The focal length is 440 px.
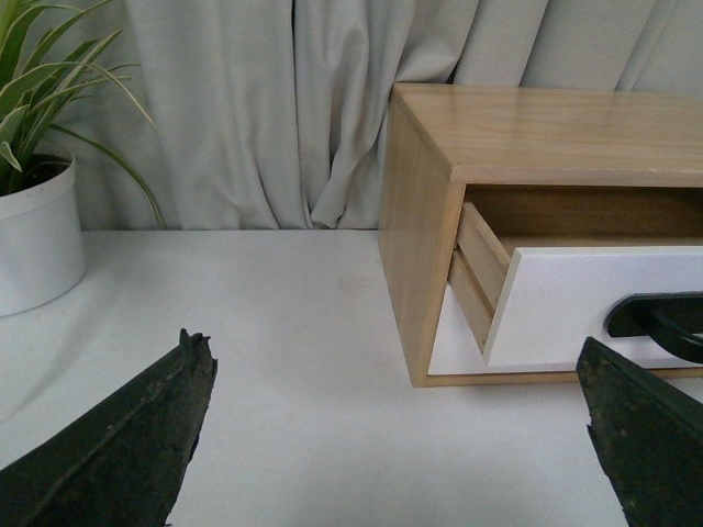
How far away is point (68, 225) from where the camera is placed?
17.21 inches

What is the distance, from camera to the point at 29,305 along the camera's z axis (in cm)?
43.4

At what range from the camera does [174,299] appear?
47.1 centimetres

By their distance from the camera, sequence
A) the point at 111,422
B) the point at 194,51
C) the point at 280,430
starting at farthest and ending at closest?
the point at 194,51
the point at 280,430
the point at 111,422

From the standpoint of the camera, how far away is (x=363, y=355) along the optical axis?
0.417 m

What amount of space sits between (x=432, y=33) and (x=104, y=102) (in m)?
0.365

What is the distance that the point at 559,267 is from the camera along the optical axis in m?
0.215

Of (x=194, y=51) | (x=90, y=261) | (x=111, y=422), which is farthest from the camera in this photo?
(x=90, y=261)

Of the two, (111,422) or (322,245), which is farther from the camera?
(322,245)

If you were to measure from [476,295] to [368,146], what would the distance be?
11.75 inches

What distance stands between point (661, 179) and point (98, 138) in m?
0.551

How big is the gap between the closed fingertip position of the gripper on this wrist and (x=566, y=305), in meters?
0.166

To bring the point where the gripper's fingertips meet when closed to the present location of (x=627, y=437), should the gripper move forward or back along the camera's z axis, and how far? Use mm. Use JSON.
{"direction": "back", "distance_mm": 20}

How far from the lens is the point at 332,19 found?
1.409 ft

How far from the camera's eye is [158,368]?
0.269ft

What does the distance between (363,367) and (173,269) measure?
10.33 inches

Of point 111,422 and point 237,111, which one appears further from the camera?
point 237,111

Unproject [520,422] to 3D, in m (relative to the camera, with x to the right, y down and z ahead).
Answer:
(0.140, 0.126, 0.361)

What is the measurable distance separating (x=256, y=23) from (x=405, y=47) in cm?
15.7

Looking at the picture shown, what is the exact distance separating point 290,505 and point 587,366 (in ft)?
0.855

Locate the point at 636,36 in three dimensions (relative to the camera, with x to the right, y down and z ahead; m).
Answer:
(0.312, -0.254, 0.474)

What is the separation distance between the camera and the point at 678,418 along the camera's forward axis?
0.071 meters

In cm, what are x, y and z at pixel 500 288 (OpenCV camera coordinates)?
(8.0, 1.0, 23.4)

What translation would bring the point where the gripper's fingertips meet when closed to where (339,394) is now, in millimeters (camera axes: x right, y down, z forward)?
(-18, 86, 275)

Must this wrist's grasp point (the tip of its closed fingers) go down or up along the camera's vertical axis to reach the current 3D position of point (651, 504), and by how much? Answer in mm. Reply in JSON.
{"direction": "down", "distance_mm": 20}

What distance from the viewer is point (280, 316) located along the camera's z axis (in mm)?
458
